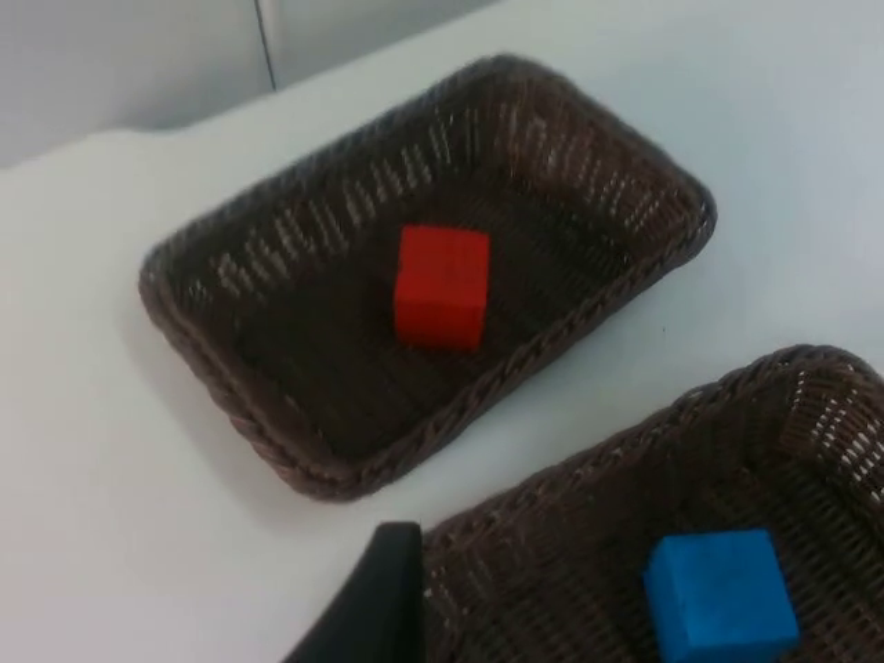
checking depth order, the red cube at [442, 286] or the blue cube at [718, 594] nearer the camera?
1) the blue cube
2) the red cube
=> 1
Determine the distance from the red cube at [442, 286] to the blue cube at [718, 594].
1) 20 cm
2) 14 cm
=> 1
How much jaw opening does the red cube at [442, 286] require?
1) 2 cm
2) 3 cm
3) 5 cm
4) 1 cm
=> 3
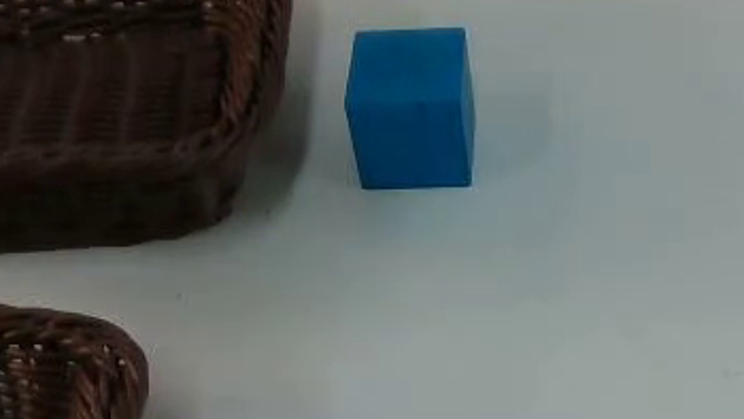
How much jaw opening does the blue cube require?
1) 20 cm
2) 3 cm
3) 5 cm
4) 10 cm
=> 3
